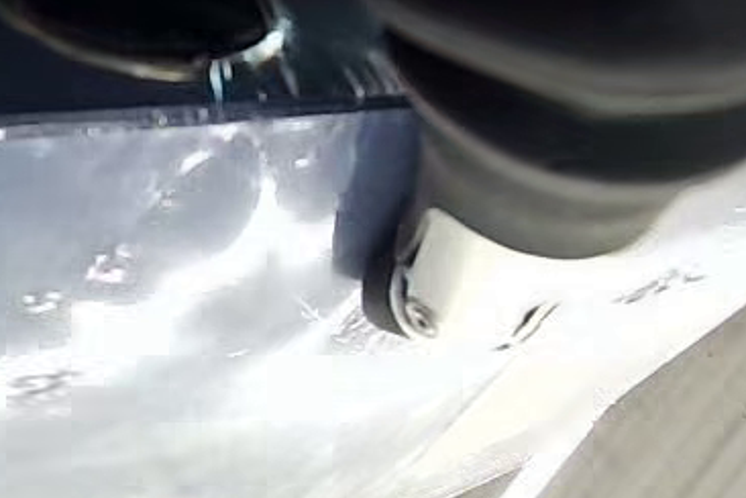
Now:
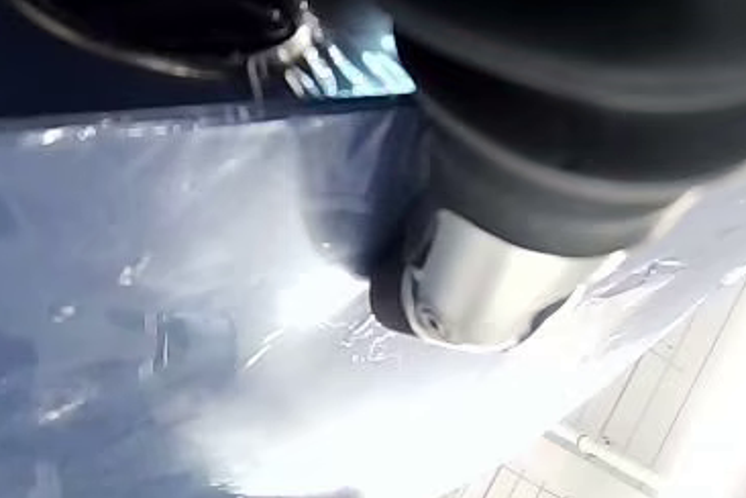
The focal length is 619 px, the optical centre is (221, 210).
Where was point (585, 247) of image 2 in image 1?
on the gripper
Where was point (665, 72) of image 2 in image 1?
on the gripper
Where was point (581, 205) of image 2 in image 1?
on the gripper
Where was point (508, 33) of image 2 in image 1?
on the gripper
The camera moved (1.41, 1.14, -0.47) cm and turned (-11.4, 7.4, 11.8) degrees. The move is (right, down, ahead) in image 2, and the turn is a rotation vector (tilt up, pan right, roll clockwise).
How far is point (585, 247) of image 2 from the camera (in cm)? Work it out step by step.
Match in image 1: it moves with the camera, so can't triangulate
Estimated depth ≈ 6.8 cm
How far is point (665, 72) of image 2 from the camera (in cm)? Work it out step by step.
Match in image 1: it moves with the camera, so can't triangulate
Estimated depth ≈ 4.4 cm
